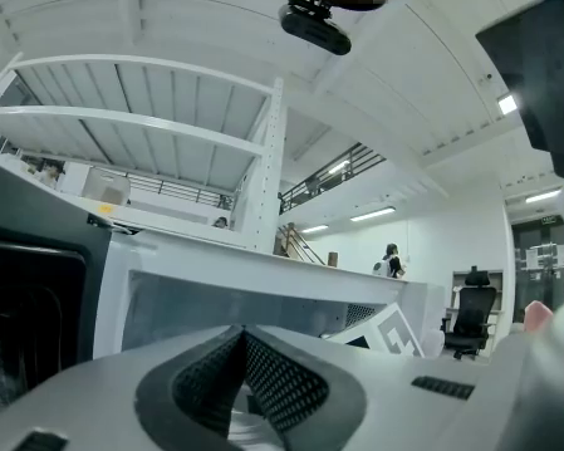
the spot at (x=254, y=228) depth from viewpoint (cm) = 73
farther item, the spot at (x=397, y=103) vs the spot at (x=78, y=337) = spot at (x=397, y=103)
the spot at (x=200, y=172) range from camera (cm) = 107
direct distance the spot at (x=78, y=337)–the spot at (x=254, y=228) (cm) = 68
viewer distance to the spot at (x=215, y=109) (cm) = 106
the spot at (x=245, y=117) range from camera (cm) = 113
